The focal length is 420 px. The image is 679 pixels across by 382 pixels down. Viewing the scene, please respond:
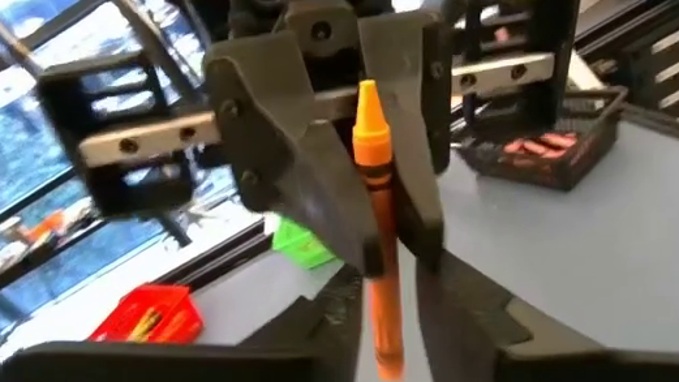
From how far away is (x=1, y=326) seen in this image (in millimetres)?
3010

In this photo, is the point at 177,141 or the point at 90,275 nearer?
the point at 177,141

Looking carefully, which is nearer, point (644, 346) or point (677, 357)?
point (677, 357)

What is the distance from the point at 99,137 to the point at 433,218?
0.377 ft

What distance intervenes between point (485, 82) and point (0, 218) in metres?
3.795

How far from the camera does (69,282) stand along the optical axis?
3.214 meters

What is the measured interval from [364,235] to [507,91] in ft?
0.390

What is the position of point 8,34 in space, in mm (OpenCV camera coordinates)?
(-2095, -990, 2636)

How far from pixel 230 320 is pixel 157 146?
0.426 metres

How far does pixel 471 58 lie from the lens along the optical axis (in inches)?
6.42

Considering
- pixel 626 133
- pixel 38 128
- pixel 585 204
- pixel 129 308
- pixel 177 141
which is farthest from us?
pixel 38 128

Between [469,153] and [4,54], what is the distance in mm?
3295

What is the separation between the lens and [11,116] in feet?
9.246

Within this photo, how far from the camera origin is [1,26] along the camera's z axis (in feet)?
8.573

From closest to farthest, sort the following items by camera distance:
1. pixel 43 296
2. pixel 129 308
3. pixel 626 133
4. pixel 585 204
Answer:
pixel 585 204 → pixel 626 133 → pixel 129 308 → pixel 43 296

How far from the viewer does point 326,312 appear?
0.225ft

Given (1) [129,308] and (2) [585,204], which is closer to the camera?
(2) [585,204]

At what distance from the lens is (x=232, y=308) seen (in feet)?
1.788

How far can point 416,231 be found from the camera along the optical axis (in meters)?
0.091

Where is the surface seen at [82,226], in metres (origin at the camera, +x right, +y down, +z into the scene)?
(-1.106, 0.152, 1.804)

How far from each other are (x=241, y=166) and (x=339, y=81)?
4.7 centimetres

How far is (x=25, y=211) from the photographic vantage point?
9.943ft

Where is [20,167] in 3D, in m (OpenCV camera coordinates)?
(-2.258, -0.166, 2.951)
